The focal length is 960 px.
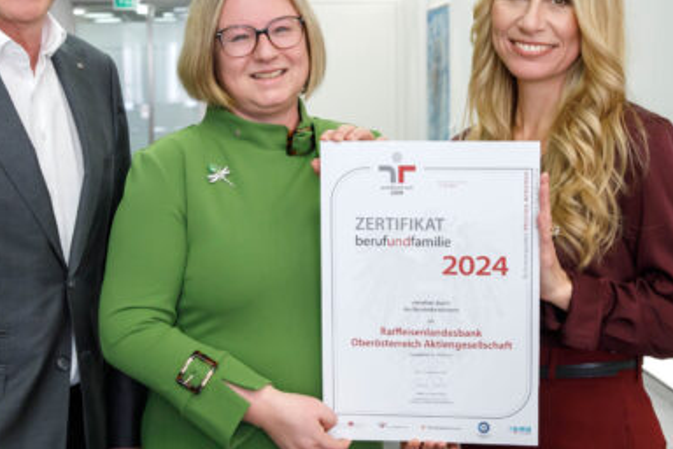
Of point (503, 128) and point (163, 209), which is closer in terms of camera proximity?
point (163, 209)

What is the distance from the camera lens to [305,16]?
1.67 metres

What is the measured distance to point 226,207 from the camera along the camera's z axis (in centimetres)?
158

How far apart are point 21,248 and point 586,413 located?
1.00 m

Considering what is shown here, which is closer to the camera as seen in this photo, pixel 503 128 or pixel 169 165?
pixel 169 165

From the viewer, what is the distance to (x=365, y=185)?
1.51m

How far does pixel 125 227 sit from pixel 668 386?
187 inches

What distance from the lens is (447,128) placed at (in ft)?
33.3

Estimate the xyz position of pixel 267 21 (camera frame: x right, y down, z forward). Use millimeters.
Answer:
(-117, -343, 1622)

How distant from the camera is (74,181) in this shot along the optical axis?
5.86ft

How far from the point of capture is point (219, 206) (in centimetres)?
158

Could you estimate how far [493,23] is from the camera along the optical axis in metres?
1.81

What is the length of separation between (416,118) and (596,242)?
422 inches

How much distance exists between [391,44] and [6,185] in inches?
456

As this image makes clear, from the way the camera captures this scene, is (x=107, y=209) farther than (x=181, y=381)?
Yes

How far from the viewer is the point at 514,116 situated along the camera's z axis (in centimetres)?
192

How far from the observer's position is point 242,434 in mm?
1526

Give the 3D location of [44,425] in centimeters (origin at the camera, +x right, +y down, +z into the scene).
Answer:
(-53, 36, 170)

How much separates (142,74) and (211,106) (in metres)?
14.5

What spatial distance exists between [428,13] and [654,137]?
9.64 meters

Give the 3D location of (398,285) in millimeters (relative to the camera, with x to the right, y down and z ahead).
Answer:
(96, 95, 1527)
